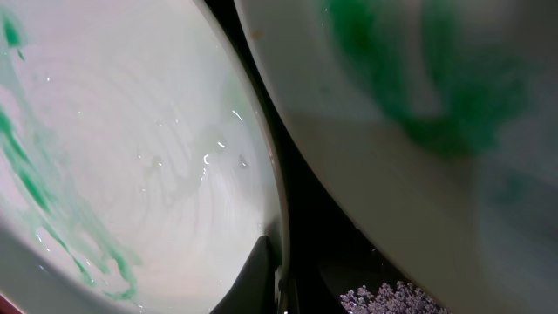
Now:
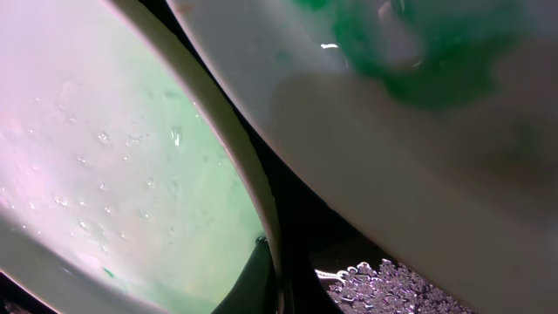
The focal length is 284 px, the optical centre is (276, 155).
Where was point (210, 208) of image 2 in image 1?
[190, 259]
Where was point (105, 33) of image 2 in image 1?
[112, 117]
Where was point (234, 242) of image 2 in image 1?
[210, 289]
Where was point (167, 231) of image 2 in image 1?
[150, 279]
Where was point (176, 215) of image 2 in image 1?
[159, 265]
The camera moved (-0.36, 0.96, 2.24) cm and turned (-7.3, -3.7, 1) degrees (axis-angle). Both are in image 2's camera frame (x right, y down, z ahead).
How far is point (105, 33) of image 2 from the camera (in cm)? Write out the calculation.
Match in image 1: (112, 117)
Lens distortion: small
With the camera's turn undone = (112, 117) rotated by (7.3, 3.7, -1) degrees = (131, 84)
Shift in y = 84 - 33 = 51 px
Pixels from centre = 84 - 155 = -71 px
Depth = (focal length · move down - pixels from centre · move ahead) / shift = (284 · 0.96 - (-71) · 2.24) / 51 = (272.64 - (-159.04)) / 51 = 431.68 / 51 = 8.5 cm
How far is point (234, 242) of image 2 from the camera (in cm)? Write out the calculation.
Match in image 1: (210, 289)
Lens distortion: small
With the camera's turn undone = (210, 289) rotated by (7.3, 3.7, -1) degrees = (234, 247)
Shift in y = 247 - 242 = 5 px, too small to triangulate
Depth by eye ≈ 10.5 cm
